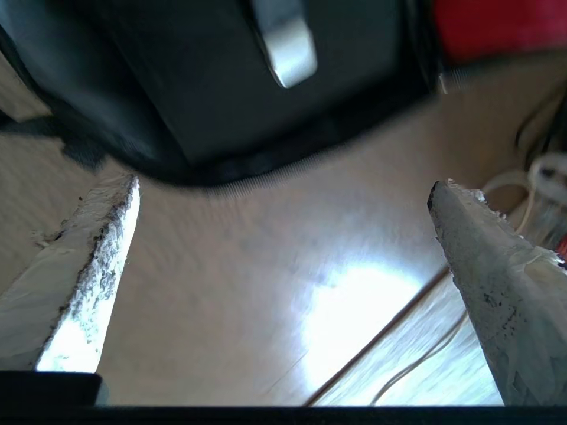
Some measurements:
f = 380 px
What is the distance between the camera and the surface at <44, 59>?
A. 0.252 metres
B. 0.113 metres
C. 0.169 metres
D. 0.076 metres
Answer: C
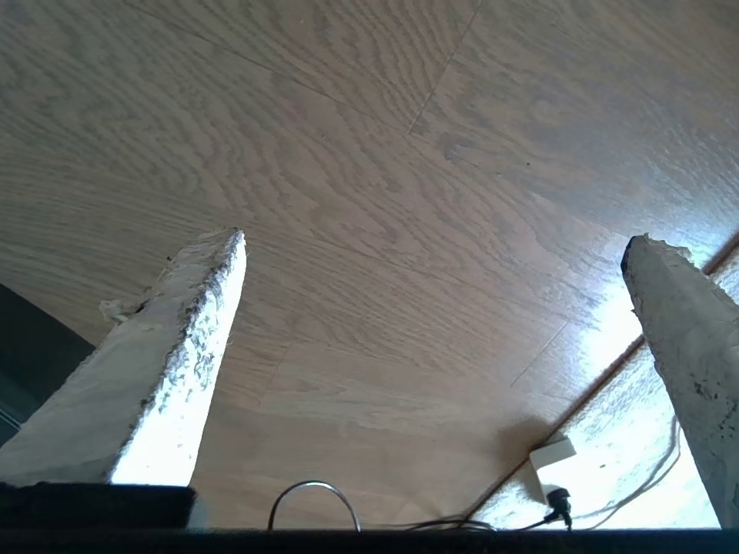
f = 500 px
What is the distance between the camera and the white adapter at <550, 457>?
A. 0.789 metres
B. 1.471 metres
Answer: A
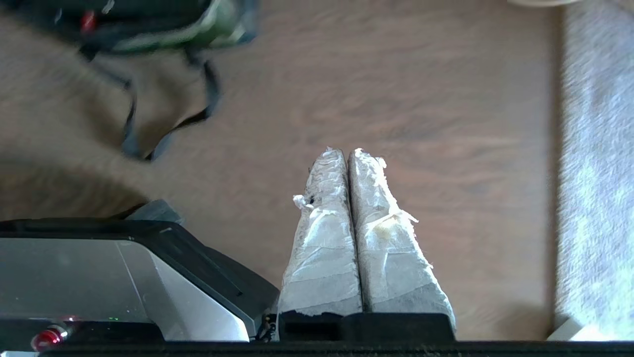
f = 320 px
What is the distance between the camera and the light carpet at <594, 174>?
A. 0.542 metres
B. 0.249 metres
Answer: A
